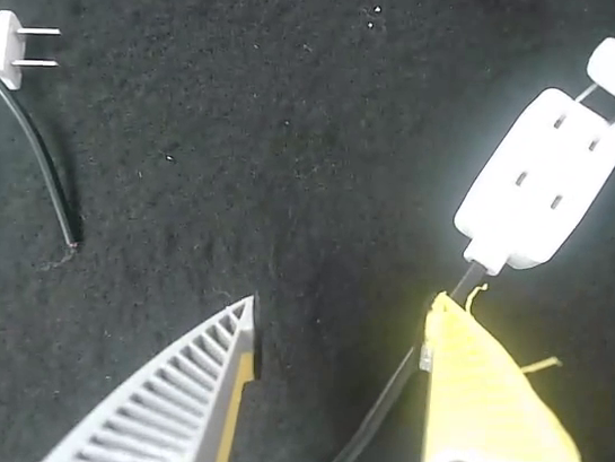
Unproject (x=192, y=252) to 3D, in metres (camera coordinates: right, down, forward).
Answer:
(-0.039, 0.007, 0.172)

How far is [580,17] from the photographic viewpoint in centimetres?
19.5

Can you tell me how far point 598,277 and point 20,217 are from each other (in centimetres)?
19.3

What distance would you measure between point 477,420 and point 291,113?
130 millimetres

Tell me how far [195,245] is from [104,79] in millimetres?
75

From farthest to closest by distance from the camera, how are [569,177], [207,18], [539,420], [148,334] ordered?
[207,18] → [148,334] → [569,177] → [539,420]

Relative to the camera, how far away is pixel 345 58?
7.58 inches

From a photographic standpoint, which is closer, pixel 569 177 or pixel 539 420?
pixel 539 420

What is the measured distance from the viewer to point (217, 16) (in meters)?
0.200

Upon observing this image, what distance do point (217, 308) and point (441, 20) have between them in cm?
13.5

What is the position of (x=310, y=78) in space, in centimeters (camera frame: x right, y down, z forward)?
(0.1, -5.6, 19.0)

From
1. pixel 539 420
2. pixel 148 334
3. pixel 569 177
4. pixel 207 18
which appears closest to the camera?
pixel 539 420

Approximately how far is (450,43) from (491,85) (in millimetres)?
22

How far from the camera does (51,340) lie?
165 mm

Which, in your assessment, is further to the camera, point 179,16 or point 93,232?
point 179,16

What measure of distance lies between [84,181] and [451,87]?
0.444ft

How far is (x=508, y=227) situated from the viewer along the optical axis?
144 mm

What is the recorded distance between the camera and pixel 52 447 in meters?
0.155

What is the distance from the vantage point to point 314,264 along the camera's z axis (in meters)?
0.169

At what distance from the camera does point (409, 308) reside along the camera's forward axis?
164mm

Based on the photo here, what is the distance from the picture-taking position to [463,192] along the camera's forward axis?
17.5cm

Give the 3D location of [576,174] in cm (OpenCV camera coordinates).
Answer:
(7.5, -1.6, 14.4)

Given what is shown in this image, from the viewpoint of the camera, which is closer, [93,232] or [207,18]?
[93,232]
